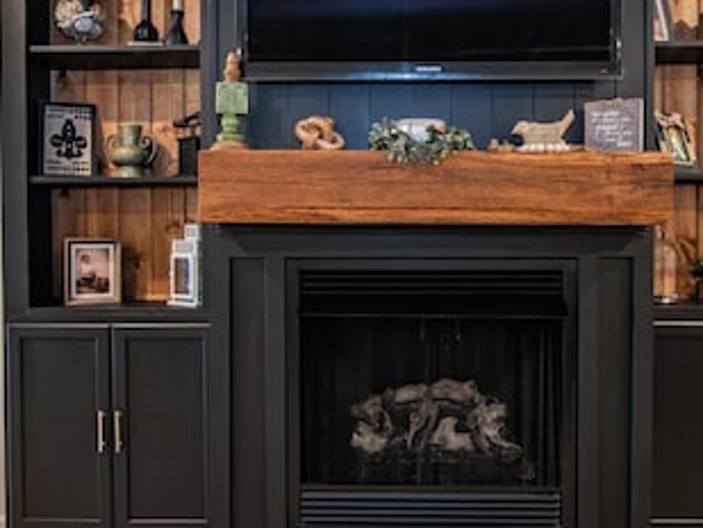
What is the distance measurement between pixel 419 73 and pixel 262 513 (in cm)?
156

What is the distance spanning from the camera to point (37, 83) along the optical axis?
10.1ft

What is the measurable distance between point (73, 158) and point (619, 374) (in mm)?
2230

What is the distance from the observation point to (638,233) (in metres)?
2.45

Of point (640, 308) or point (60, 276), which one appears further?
point (60, 276)

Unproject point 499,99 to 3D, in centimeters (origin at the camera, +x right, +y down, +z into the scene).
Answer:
(52, -58, 264)

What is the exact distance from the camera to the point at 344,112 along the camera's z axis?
267cm

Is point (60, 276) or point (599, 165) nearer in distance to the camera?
point (599, 165)

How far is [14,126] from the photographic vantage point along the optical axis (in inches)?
116

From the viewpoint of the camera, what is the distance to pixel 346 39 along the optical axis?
2.55m

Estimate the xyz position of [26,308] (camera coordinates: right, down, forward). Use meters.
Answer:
(-1.23, 0.16, 2.95)

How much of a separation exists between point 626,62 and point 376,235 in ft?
3.42

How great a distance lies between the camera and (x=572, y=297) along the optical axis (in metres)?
2.49

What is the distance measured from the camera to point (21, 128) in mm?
2938

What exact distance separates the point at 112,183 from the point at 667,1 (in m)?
2.29

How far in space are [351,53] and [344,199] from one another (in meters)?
0.52

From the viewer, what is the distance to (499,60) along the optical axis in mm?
2513

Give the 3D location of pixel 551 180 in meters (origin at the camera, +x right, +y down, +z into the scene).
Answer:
(0.64, -0.27, 2.39)

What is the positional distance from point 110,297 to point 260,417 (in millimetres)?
933

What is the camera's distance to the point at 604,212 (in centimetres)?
238

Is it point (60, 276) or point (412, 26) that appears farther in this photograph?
point (60, 276)
